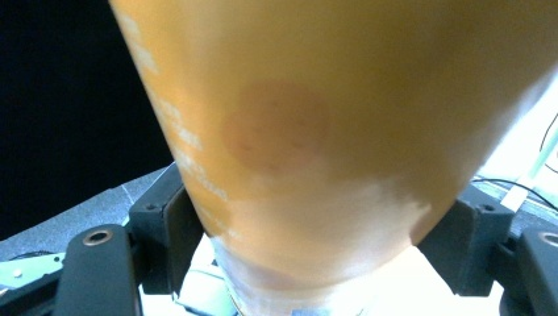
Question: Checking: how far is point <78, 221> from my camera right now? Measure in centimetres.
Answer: 119 cm

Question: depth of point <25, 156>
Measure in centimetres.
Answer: 94 cm

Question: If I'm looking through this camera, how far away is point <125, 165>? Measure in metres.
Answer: 1.23 m

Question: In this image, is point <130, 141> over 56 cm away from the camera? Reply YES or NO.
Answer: YES

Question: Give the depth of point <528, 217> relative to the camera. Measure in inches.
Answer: 52 in

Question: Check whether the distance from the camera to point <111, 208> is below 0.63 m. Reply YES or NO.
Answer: NO

